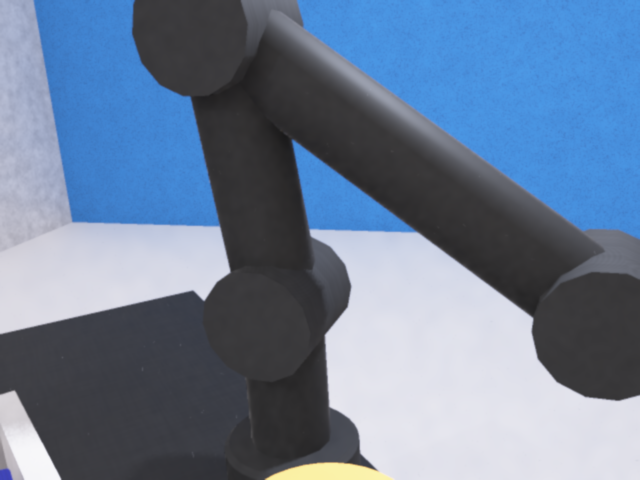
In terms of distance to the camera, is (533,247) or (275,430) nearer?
(533,247)

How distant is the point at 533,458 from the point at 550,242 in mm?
1390

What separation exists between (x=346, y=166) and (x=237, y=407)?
0.973 feet

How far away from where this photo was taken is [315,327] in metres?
0.41

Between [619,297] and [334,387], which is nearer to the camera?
[619,297]

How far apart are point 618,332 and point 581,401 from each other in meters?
1.62

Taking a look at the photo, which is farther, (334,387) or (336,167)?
(334,387)

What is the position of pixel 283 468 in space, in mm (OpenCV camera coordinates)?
(-25, 155, 446)

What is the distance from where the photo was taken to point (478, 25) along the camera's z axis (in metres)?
3.08

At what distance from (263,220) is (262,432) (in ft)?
0.51

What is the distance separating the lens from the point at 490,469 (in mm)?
1561

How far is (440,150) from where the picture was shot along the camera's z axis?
14.67 inches

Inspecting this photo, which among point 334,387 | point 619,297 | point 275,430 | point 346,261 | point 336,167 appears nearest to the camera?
point 619,297

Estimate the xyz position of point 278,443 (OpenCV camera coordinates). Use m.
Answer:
(-0.029, 0.141, 0.454)

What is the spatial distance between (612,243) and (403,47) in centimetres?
298.8

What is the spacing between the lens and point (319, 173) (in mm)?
3538

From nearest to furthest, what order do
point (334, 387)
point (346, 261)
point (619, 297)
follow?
point (619, 297)
point (334, 387)
point (346, 261)

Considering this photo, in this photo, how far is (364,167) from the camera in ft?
1.25

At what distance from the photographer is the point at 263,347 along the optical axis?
419 millimetres

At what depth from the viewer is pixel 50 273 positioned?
3.18 meters

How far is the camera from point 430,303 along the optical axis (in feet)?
8.35

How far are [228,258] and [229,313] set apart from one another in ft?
0.12

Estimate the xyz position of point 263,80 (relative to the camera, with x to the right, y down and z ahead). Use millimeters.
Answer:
(-33, -93, 381)
